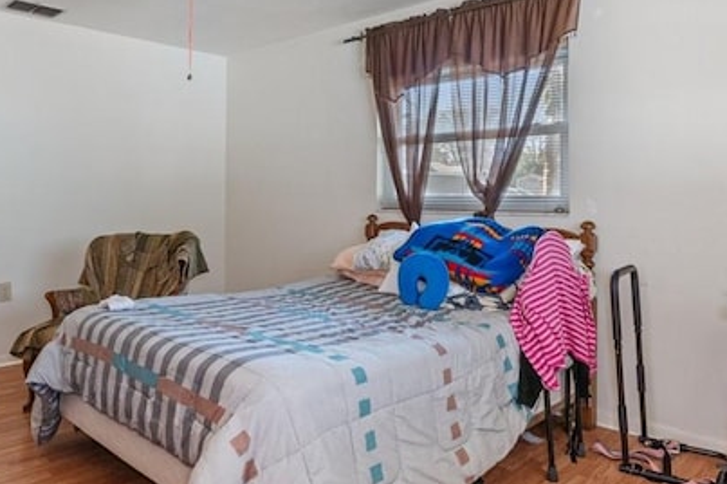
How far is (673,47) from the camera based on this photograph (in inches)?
114

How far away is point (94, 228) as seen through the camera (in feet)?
14.5

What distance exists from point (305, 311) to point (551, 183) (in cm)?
154

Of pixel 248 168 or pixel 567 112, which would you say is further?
pixel 248 168

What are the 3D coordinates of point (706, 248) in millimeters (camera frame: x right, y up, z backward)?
(1558, -18, -2864)

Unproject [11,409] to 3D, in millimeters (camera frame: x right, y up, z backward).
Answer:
(-1921, -904, -3228)

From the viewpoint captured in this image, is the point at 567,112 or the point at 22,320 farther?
the point at 22,320

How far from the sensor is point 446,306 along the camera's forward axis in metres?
2.87

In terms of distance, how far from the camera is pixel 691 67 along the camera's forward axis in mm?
2842

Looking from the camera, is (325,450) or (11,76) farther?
(11,76)

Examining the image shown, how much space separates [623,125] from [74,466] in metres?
3.03

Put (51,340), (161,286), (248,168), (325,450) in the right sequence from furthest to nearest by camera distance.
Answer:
1. (248,168)
2. (161,286)
3. (51,340)
4. (325,450)

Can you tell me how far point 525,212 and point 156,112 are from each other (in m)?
3.01

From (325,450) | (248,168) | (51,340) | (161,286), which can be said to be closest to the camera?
(325,450)

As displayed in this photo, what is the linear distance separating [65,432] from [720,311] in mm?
3155

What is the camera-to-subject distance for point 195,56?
16.2 feet

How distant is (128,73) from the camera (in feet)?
14.7

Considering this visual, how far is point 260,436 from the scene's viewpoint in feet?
5.63

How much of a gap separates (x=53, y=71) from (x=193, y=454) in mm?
3307

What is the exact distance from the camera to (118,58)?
4.40 metres

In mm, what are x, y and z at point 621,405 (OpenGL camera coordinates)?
(1067, -670, -2647)

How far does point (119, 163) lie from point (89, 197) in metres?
0.36

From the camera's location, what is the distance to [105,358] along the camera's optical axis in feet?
7.88
